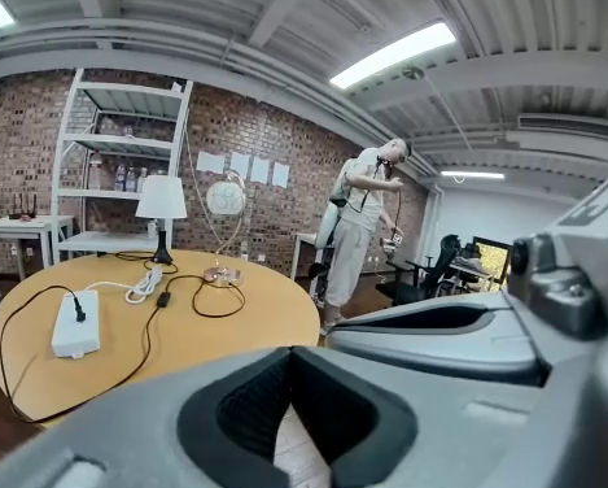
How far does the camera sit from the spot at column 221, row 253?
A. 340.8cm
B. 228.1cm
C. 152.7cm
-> B. 228.1cm
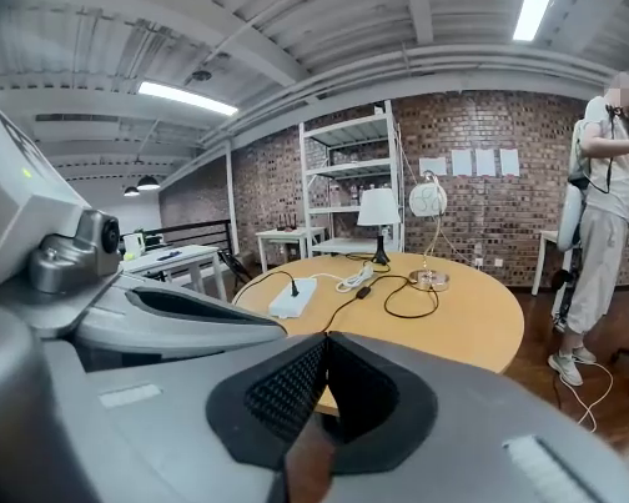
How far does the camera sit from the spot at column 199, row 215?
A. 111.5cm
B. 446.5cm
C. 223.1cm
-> B. 446.5cm
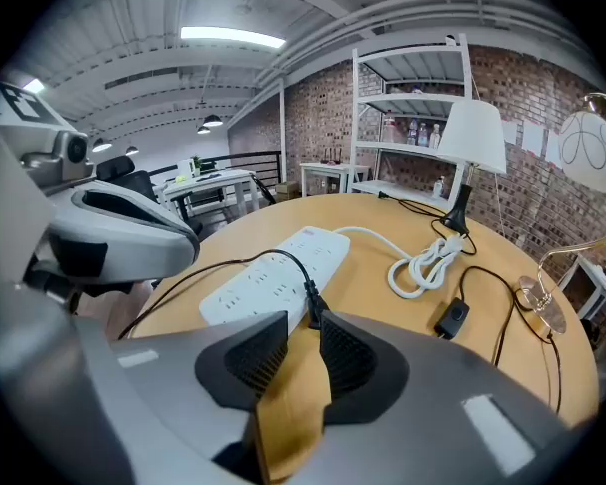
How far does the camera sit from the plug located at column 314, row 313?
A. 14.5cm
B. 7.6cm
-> A. 14.5cm
